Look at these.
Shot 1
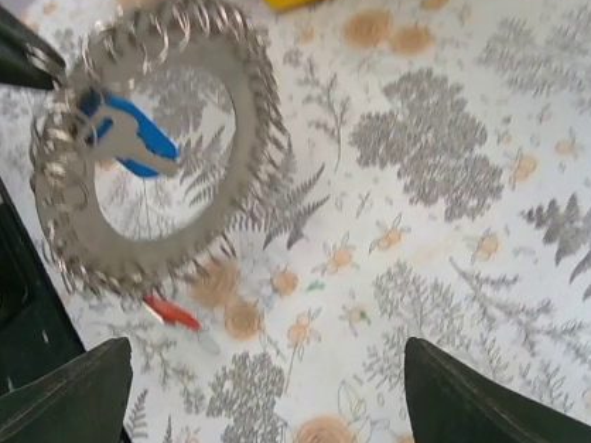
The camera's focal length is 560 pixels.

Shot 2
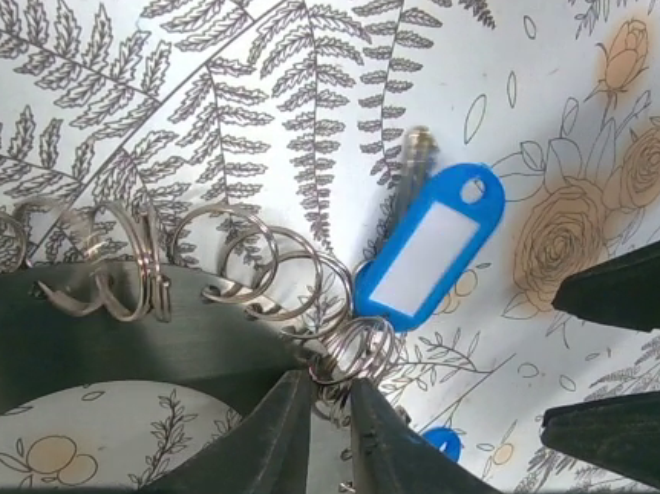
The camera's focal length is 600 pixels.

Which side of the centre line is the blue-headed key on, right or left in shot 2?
right
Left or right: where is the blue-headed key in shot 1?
left
